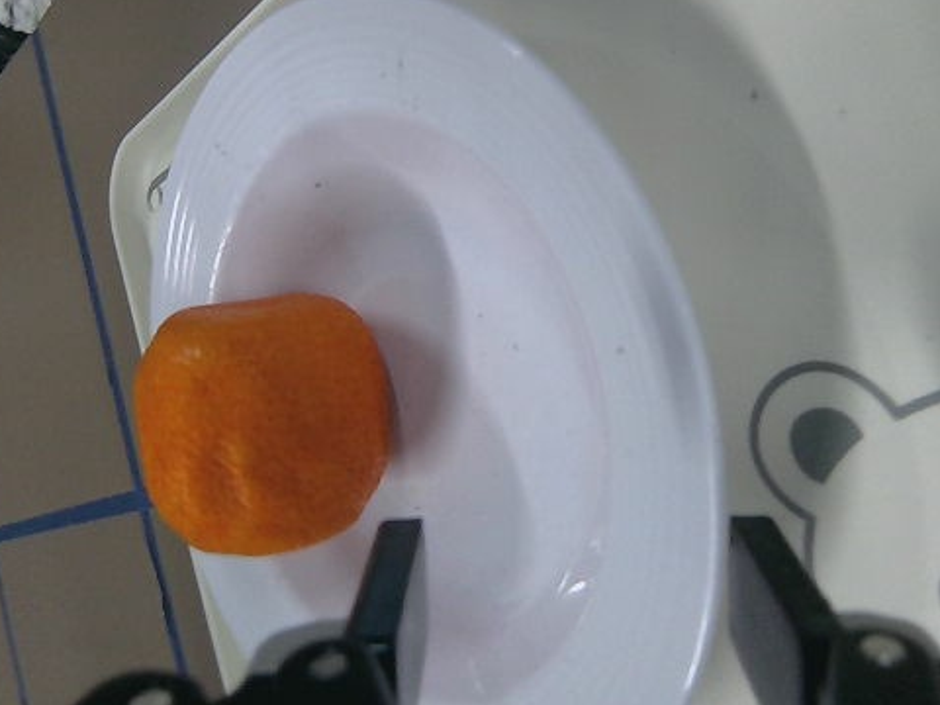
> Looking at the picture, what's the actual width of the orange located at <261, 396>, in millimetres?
66
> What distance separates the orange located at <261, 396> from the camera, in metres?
0.231
